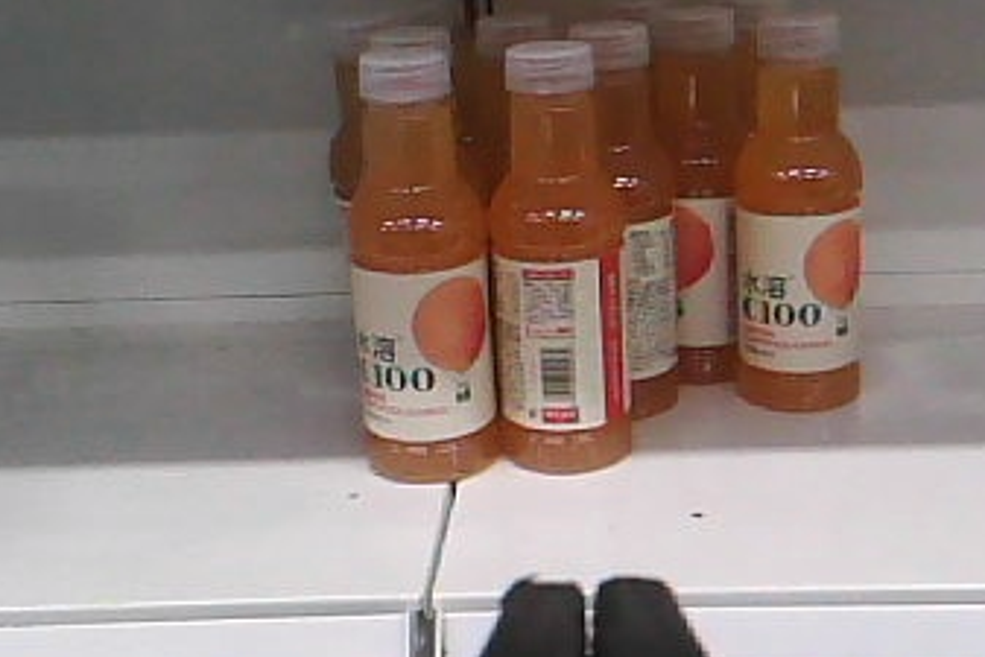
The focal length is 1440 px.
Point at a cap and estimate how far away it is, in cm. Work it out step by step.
Position in the image: (542, 65)
Endpoints: (507, 68), (591, 68)
Span in the image = 591 - 507 = 84 px
Actual span ≈ 3.7 cm
Distance from the camera = focal length · actual span / span in the image = 1440 · 3.7 / 84 = 63.4 cm
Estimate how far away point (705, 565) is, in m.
0.597
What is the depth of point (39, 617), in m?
0.581
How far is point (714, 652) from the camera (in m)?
0.575
